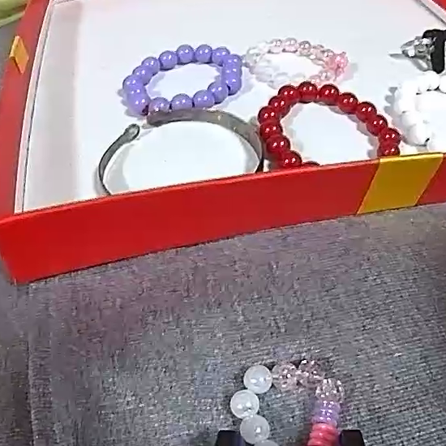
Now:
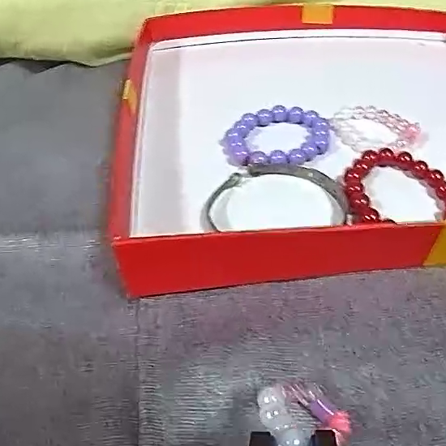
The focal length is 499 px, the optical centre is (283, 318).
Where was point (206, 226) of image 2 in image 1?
[98, 189]
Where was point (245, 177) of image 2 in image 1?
[144, 128]
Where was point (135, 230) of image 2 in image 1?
[21, 204]
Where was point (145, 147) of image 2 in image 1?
[37, 108]
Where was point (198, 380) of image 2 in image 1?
[93, 378]
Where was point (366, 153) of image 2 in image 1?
[285, 89]
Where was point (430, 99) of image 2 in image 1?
[359, 28]
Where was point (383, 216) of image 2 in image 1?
[305, 159]
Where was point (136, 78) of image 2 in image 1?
[28, 34]
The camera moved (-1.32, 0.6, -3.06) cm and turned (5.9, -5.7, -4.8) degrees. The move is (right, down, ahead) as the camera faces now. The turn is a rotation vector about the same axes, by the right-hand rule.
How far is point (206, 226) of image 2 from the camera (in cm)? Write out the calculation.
Same point in image 1: (98, 189)
Lens distortion: too large to triangulate
Depth by eye ≈ 21.5 cm
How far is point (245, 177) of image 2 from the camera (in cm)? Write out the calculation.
Same point in image 1: (144, 128)
Lens distortion: too large to triangulate
Depth by eye ≈ 23.4 cm
